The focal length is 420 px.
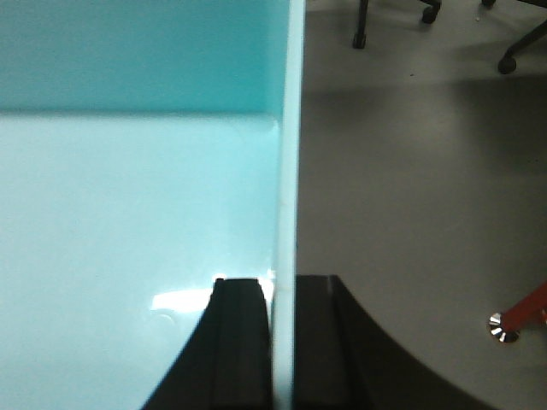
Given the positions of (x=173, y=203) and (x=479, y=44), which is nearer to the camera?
(x=173, y=203)

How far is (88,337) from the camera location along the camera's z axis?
0.662ft

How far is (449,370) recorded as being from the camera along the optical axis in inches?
43.84

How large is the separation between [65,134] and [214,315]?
178mm

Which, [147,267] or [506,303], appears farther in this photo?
[506,303]

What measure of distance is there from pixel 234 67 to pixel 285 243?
0.457 feet

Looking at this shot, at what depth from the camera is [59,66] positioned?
227mm

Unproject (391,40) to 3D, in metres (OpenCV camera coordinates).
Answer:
(0.487, -0.619, 1.746)

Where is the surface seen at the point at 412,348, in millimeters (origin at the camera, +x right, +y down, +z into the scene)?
(375, 423, 1145)

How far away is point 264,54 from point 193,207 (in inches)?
3.48

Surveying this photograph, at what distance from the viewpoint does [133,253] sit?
0.21 m

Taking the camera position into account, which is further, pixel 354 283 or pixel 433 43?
pixel 433 43

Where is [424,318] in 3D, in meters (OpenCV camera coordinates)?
(0.417, 0.352, 1.174)

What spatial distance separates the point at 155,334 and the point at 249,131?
0.11 metres

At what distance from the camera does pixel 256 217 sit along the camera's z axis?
21.6 centimetres

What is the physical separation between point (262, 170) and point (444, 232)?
120.6 cm

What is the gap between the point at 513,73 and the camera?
162.6 centimetres

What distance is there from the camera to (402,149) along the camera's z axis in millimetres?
1470

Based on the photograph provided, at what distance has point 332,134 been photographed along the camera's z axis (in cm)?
151.9

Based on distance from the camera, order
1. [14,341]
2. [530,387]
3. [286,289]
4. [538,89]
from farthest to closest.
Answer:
[538,89]
[530,387]
[14,341]
[286,289]

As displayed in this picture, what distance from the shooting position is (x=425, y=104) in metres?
1.57

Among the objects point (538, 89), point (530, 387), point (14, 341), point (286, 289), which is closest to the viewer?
point (286, 289)

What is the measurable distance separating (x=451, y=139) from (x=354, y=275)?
611 millimetres
